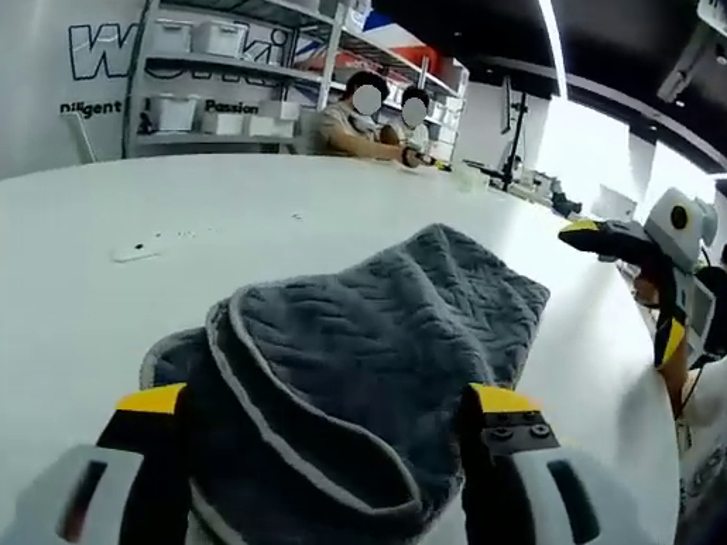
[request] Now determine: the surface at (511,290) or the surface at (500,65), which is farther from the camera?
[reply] surface at (500,65)
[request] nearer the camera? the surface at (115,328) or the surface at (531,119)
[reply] surface at (115,328)
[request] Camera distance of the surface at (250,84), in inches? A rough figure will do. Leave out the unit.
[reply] 88
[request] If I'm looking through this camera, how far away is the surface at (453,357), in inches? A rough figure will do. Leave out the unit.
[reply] 6
